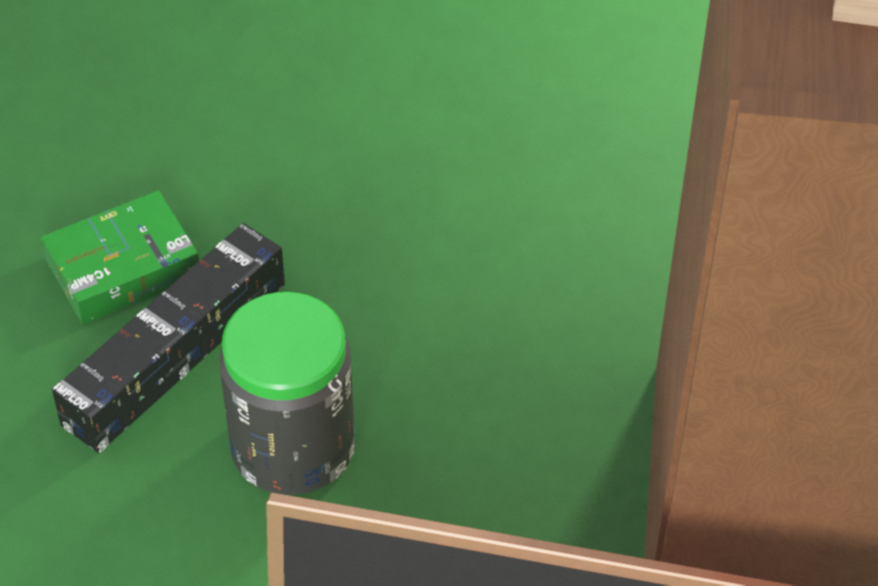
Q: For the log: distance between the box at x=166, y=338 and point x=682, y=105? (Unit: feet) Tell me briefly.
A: The straight-line distance between the box at x=166, y=338 and point x=682, y=105 is 1.5 feet.
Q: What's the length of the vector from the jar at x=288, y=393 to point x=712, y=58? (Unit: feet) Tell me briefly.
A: The direct distance between the jar at x=288, y=393 and point x=712, y=58 works out to 1.2 feet.
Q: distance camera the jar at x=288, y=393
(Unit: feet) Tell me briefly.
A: The jar at x=288, y=393 is at a depth of 4.1 feet.
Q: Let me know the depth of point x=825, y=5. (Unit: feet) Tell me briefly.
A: In camera coordinates, point x=825, y=5 has a depth of 3.0 feet.
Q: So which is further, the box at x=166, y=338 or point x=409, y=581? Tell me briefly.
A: Of the two, the box at x=166, y=338 and point x=409, y=581, the farther is the box at x=166, y=338.
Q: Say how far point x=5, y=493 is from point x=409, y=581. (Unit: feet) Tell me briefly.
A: The Euclidean distance from point x=5, y=493 to point x=409, y=581 measures 1.1 feet.
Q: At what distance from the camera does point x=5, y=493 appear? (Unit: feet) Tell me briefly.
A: From where the picture was taken, point x=5, y=493 is about 4.4 feet away.
